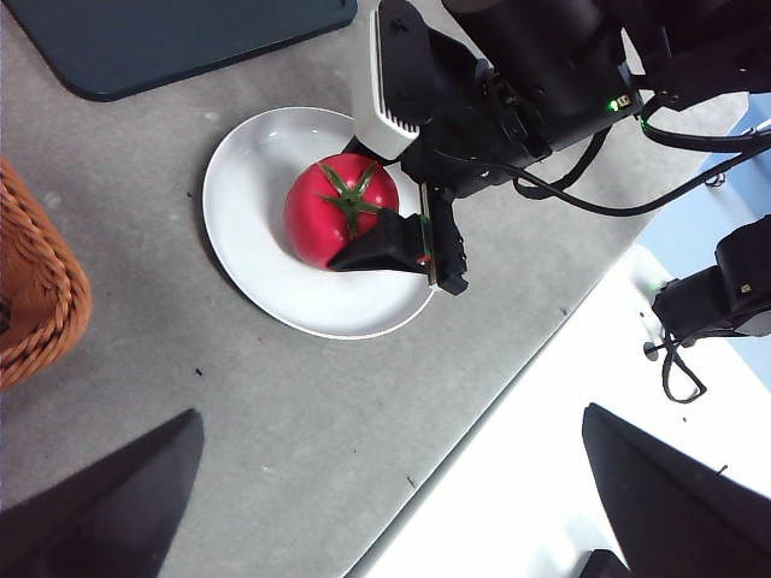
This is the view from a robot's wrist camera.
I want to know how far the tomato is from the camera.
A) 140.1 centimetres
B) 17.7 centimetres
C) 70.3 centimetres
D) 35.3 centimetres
D
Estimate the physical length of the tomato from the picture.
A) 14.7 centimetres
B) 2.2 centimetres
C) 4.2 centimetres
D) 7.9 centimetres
D
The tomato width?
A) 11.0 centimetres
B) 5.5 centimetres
B
